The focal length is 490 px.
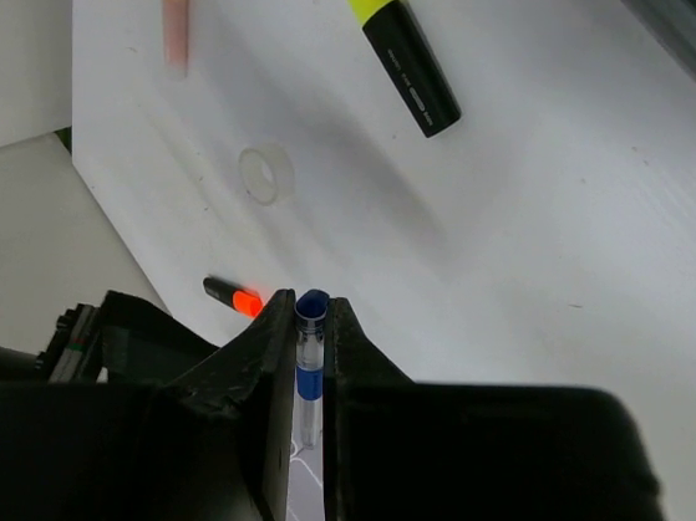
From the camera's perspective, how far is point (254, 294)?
536 mm

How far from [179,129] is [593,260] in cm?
40.5

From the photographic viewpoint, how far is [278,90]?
365mm

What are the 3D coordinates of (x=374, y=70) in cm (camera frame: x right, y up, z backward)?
(1.6, 11.7, -29.8)

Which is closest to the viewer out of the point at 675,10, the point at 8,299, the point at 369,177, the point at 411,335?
the point at 675,10

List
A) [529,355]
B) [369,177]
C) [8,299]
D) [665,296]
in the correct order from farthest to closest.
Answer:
[8,299], [369,177], [529,355], [665,296]

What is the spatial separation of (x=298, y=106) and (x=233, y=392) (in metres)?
0.31

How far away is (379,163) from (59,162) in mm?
680

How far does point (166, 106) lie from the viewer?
1.618 feet

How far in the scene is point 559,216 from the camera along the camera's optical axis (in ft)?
0.85

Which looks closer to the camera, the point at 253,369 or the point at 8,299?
the point at 253,369

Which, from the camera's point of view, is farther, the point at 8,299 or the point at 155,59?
the point at 8,299

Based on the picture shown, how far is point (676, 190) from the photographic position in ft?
0.71

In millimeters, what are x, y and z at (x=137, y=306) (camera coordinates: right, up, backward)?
(-103, -22, -236)

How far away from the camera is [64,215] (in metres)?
0.75

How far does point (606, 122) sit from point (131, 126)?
52.0 cm

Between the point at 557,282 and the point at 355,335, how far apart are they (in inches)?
8.04

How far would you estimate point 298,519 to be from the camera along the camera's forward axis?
1.700 feet

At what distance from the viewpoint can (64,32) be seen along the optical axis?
0.64 meters

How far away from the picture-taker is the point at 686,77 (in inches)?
7.79

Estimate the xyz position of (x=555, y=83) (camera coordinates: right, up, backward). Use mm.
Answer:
(98, 84, -231)

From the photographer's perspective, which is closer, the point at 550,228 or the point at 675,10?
the point at 675,10

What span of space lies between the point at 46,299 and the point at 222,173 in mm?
403
